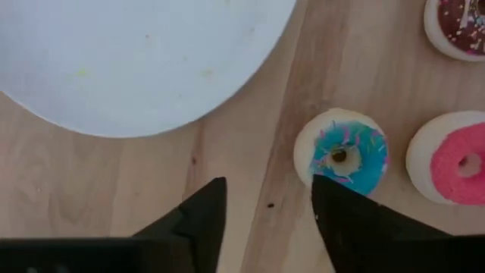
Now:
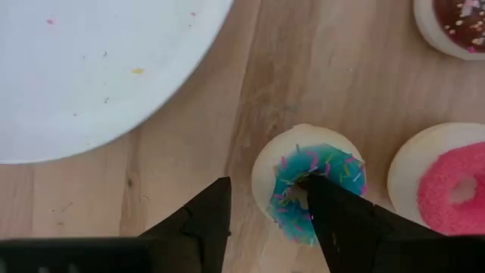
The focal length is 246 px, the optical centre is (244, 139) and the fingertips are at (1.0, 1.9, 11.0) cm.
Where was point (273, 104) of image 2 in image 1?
[311, 99]
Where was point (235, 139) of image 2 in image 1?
[280, 126]
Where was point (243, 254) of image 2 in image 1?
[284, 222]
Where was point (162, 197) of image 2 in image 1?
[219, 173]
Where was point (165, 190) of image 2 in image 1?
[222, 167]
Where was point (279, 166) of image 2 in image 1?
[318, 138]
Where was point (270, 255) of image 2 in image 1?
[306, 222]
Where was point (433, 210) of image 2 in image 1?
[444, 179]
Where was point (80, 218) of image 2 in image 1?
[151, 190]
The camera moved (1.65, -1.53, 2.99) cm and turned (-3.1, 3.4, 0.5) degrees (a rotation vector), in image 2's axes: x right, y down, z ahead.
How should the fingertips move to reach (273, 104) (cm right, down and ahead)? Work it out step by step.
Same point in image 1: (311, 99)
Lens distortion: small
Corrected for the turn = (311, 99) rotated by (3.1, -3.4, -0.5) degrees = (296, 85)
Parallax in x = 296 - 273 = 23 px
Pixels from centre = 296 - 244 = 52 px
Depth = (focal length · move right - pixels from centre · move ahead) / parallax = (246 · 1.65 - 52 · 2.99) / 23 = (405.9 - 155.48) / 23 = 250.42 / 23 = 10.9 cm
Right of the camera = (x - centre x) · depth / focal length = (273 - 244) · 10.9 / 246 = 1.3 cm
Down from the camera = (y - centre y) · depth / focal length = (104 - 139) · 10.9 / 246 = -1.6 cm
Offset = (right, down, depth) - fingertips = (1.3, -1.6, 10.9) - (1.0, 1.9, 11.0) = (0.3, -3.5, -0.1) cm
Between the fingers? no
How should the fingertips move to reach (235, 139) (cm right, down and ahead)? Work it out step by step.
Same point in image 1: (280, 126)
Lens distortion: small
Corrected for the turn = (280, 126) rotated by (3.1, -3.4, -0.5) degrees = (265, 112)
Parallax in x = 265 - 235 = 30 px
Pixels from centre = 265 - 244 = 21 px
Depth = (focal length · move right - pixels from centre · move ahead) / parallax = (246 · 1.65 - 21 · 2.99) / 30 = (405.9 - 62.79) / 30 = 343.11 / 30 = 11.4 cm
Right of the camera = (x - centre x) · depth / focal length = (235 - 244) · 11.4 / 246 = -0.4 cm
Down from the camera = (y - centre y) · depth / focal length = (139 - 139) · 11.4 / 246 = 0.0 cm
Offset = (right, down, depth) - fingertips = (-0.4, 0.0, 11.4) - (1.0, 1.9, 11.0) = (-1.4, -1.9, 0.4) cm
Between the fingers? maybe
